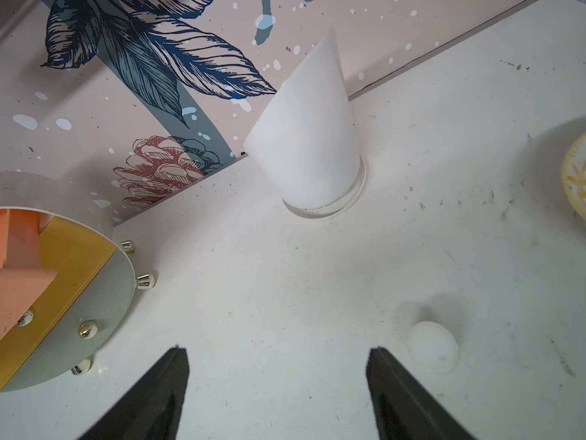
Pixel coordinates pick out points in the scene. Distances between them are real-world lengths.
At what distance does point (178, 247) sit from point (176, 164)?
192 millimetres

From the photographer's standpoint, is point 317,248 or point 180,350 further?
point 317,248

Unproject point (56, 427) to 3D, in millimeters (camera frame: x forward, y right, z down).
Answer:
(352, -359, 292)

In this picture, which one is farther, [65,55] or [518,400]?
[65,55]

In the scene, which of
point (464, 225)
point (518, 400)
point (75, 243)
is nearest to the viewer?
point (518, 400)

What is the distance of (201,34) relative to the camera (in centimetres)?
37.6

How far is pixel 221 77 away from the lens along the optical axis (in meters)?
0.42

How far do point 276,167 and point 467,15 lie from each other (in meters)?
0.40

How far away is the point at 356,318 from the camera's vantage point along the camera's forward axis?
25.7cm

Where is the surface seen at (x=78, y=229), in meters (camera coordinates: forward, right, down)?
(0.295, -0.273, 0.011)

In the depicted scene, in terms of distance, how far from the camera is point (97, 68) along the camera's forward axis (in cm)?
38.2

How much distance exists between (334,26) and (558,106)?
0.976ft

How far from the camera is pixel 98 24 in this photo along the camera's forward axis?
34.3cm

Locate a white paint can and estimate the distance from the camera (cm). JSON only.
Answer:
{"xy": [433, 346], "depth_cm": 19.5}

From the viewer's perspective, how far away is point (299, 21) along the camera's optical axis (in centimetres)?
38.5

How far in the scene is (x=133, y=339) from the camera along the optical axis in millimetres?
371

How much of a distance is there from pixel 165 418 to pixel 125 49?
1.586ft

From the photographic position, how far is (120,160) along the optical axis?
0.51 meters
